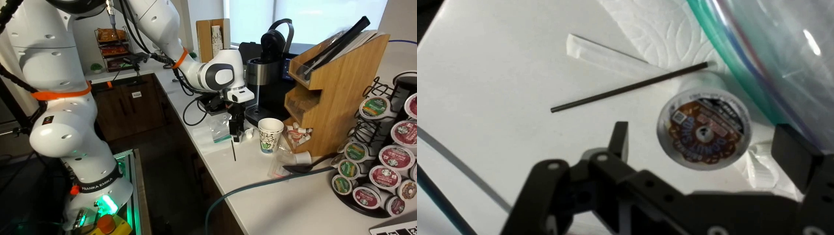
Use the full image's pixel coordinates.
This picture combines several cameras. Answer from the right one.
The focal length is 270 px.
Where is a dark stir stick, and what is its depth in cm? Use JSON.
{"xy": [629, 87], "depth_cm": 18.5}
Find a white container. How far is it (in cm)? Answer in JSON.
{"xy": [705, 132], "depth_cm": 14.2}
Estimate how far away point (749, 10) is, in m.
0.152
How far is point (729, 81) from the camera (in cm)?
17.5
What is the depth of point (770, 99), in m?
0.157
